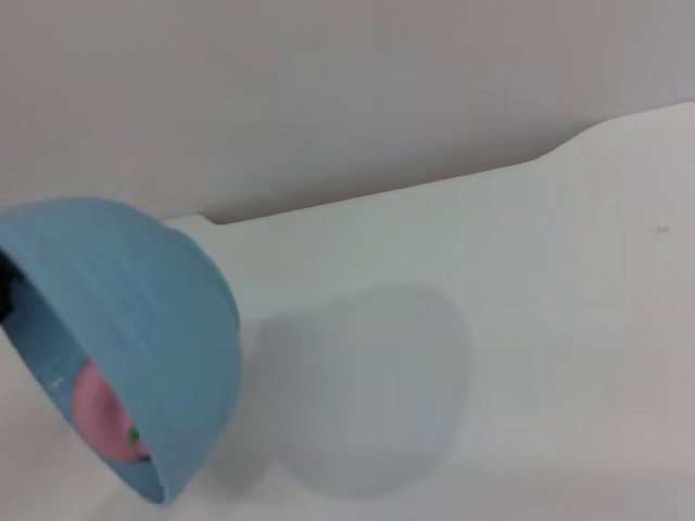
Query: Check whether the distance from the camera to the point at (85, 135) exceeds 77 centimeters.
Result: Nope
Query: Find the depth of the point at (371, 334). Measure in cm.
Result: 42.7 centimeters.
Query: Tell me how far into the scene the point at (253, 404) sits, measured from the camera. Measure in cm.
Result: That's 44.6 centimeters.
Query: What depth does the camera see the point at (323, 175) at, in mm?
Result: Looks like 555 millimeters.
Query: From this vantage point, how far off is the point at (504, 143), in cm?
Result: It's about 48.3 centimeters away.
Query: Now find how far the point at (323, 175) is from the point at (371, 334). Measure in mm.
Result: I get 180 millimeters.
